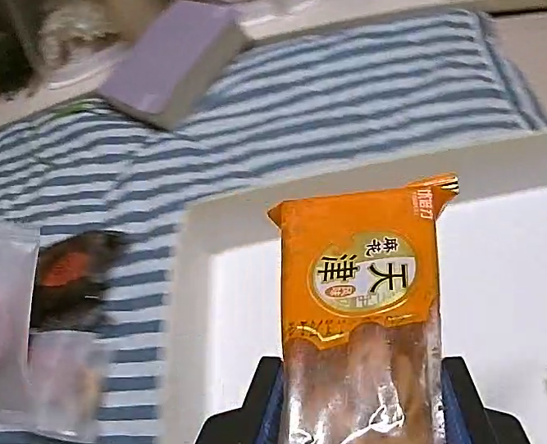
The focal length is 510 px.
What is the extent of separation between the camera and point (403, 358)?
111 mm

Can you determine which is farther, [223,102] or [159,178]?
[223,102]

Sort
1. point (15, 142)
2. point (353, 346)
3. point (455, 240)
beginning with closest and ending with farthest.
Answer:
point (353, 346) → point (455, 240) → point (15, 142)

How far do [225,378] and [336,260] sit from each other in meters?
0.188

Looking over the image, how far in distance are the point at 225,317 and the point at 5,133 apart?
0.415 m

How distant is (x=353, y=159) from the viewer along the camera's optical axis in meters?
0.378

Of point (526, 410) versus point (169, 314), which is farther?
point (169, 314)

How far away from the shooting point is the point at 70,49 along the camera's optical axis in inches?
23.25

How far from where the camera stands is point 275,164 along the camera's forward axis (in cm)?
39.4

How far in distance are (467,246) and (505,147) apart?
0.229ft

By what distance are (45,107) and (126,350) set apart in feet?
1.249

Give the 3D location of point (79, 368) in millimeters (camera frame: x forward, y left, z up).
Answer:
(308, 130, -93)

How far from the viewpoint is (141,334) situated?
330 millimetres

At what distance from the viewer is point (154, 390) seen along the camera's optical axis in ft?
0.989

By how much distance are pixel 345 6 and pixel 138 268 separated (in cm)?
36.2

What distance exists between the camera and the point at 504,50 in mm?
436

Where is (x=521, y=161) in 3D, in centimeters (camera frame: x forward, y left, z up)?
(30.4, -16.1, 4.1)

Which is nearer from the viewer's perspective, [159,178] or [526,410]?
[526,410]

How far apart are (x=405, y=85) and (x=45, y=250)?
32.7 cm

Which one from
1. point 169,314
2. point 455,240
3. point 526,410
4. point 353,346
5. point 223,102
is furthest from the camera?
point 223,102

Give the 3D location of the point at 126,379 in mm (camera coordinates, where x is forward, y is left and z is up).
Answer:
(311, 98, -100)

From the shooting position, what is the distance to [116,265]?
0.375 meters

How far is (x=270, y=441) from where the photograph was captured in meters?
0.094
